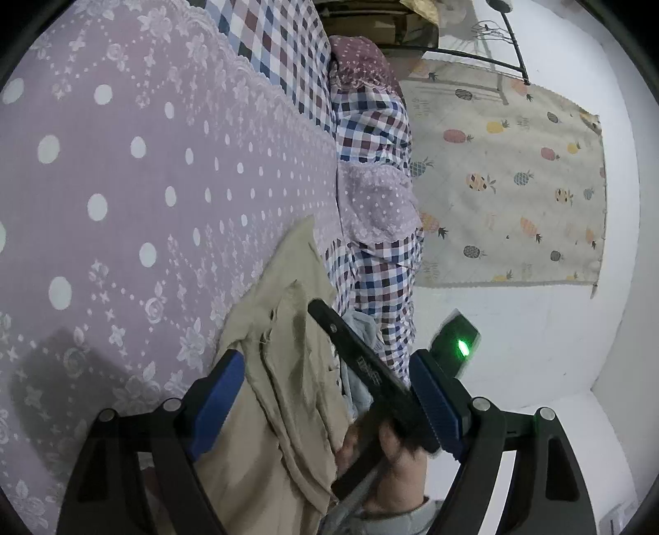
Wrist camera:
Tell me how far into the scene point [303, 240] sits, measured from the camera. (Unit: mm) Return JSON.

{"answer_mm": 330}

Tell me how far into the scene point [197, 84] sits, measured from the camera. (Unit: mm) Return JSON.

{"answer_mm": 100}

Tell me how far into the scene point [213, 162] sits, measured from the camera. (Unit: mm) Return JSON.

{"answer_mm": 141}

